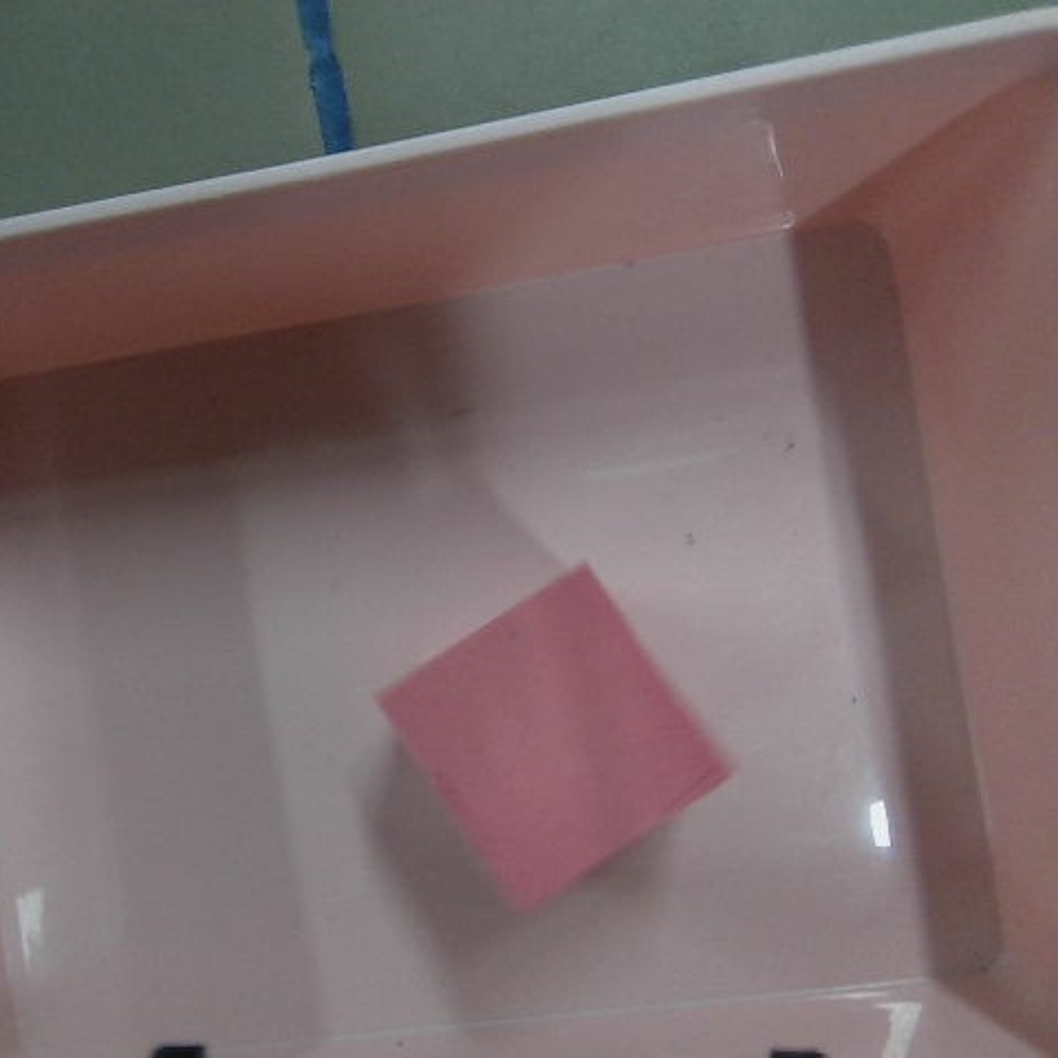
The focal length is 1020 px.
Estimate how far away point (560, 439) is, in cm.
30.7
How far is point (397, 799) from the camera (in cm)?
31.2
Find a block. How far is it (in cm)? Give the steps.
Position in the image: (560, 750)
Endpoints: (480, 629), (625, 845)
Size in pixels = sqrt((625 - 480)^2 + (845 - 629)^2) = 260 px
Actual size ≈ 6.2 cm
Depth = focal length * actual size / size in pixels = 1020 * 6.2 / 260 = 24.3 cm
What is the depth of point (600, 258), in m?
0.299
